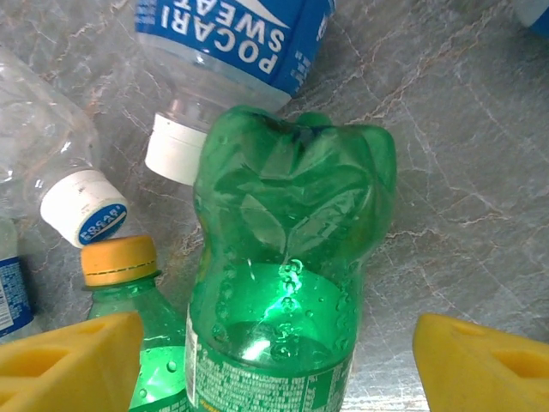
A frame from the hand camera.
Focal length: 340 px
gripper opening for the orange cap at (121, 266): 1.8 centimeters
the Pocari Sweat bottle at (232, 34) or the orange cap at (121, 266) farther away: the orange cap
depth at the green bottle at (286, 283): 8.8 centimeters
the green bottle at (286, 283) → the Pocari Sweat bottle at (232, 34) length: 7.0 centimeters
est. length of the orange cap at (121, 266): 3.0 centimeters
